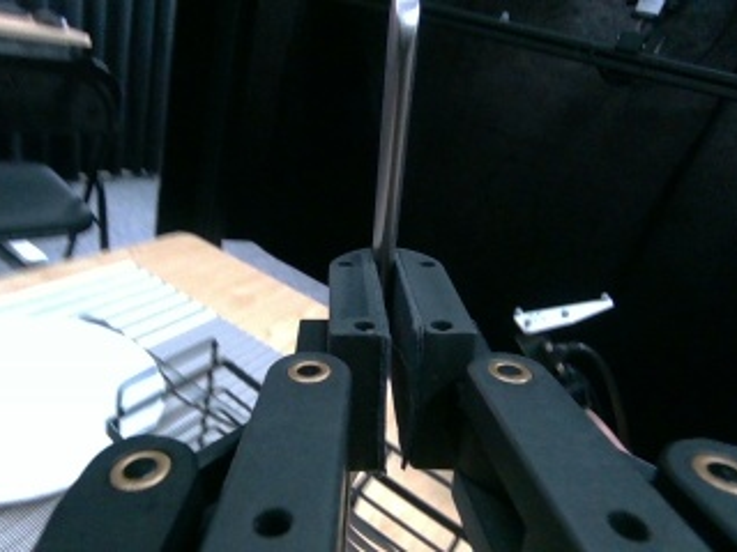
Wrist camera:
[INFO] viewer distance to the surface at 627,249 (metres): 1.164
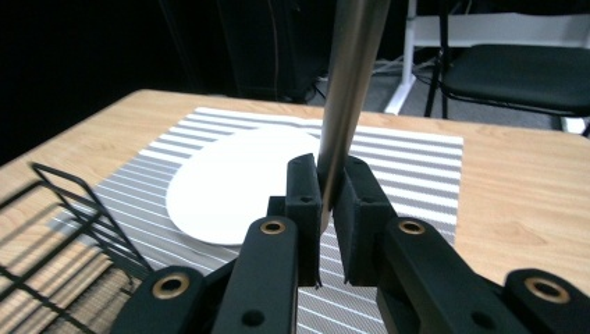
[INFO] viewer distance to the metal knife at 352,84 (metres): 0.067
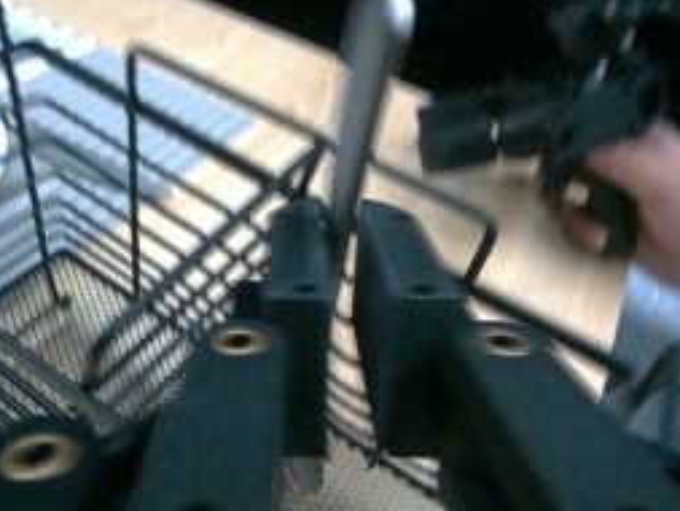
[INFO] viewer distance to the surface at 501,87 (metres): 0.378
